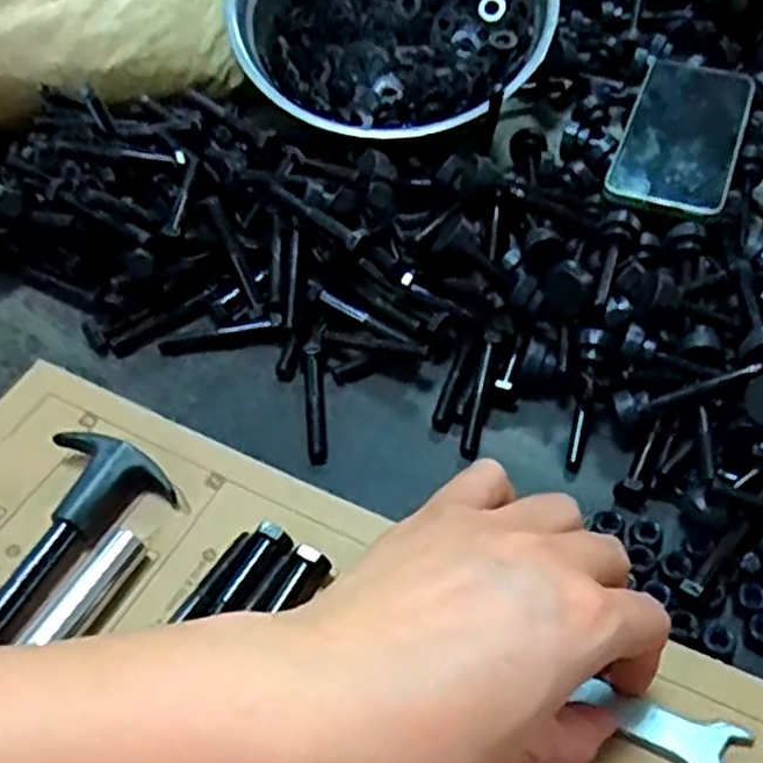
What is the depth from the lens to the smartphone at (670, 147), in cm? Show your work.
Edges: (698, 65), (658, 209)
Actual size across the view ≈ 10.2 cm
Size in the image = √((698 − 658)² + (209 − 65)²) = 149 px
Focal length ≈ 850 px
Depth = focal length × actual size ÷ size in the image = 850 × 10.2 ÷ 149 = 58.2 cm
